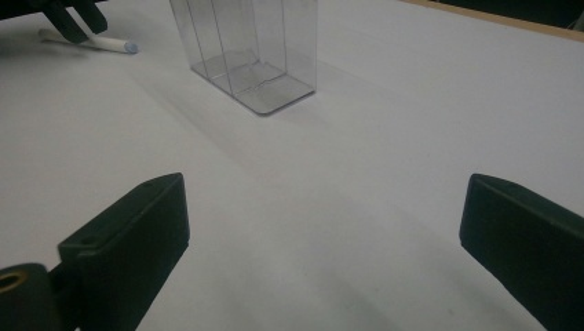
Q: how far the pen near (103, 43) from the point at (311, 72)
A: 251 mm
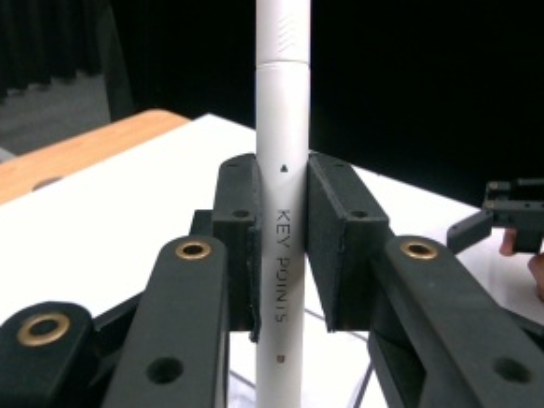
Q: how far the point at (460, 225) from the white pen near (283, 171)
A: 239 mm
